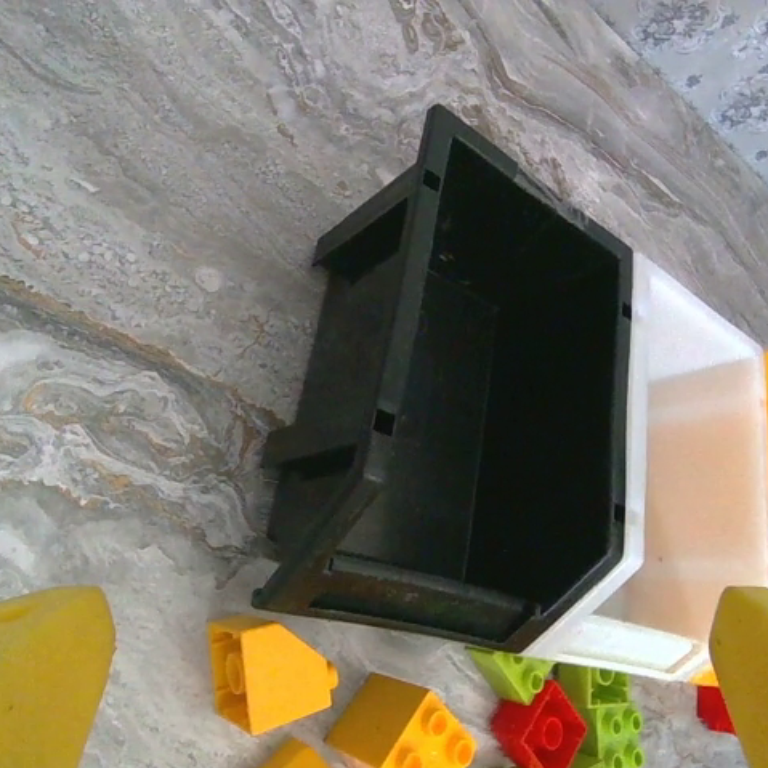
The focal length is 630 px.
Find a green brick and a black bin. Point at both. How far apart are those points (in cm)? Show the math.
Green brick: pixel (517, 677), depth ≈ 27.7 cm
Black bin: pixel (449, 460), depth ≈ 29.7 cm
Gap in the image plane ≈ 9.8 cm
Depth gap = 29.7 − 27.7 = 2.0 cm
Distance = √(gap in the image plane² + depth gap²) = √(9.8² + 2.0²) = 10.0 cm
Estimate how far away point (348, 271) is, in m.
0.259
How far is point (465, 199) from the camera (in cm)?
26.4
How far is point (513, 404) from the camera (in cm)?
29.8
